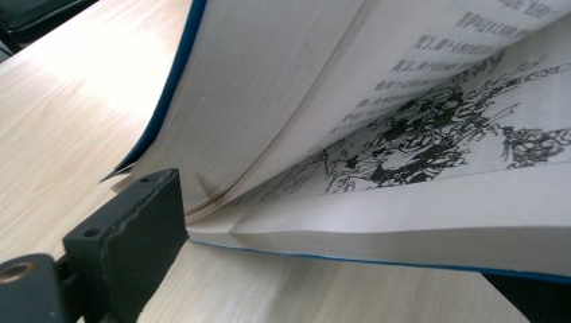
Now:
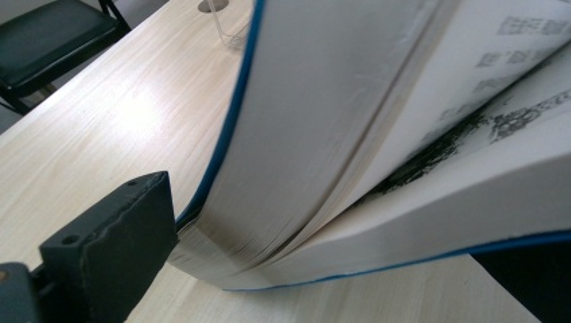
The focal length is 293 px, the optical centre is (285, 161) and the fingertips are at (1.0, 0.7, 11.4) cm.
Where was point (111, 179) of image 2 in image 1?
[104, 124]
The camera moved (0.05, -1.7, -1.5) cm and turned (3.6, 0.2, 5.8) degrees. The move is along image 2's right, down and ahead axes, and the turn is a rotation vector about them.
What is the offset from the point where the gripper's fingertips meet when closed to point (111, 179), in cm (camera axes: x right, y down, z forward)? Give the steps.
In image 1: (104, 124)
Lens distortion: small
With the camera's turn undone = (104, 124) rotated by (-3.6, -0.2, -5.8) degrees = (101, 161)
Shift in y = 161 - 179 = -18 px
Pixels from centre = 161 - 161 = 0 px
Depth = (focal length * move down - pixels from centre * move ahead) / shift = (293 * (-1.7) - 0 * (-1.5)) / (-18) = (-498.1 - 0) / (-18) = -498.1 / (-18) = 27.7 cm
Right of the camera: about -16.7 cm
Down from the camera: about 1.7 cm
Offset = (right, down, depth) - fingertips = (-16.7, 1.7, 27.7) - (1.0, 0.7, 11.4) = (-17.7, 1.0, 16.3) cm
Between the fingers? no
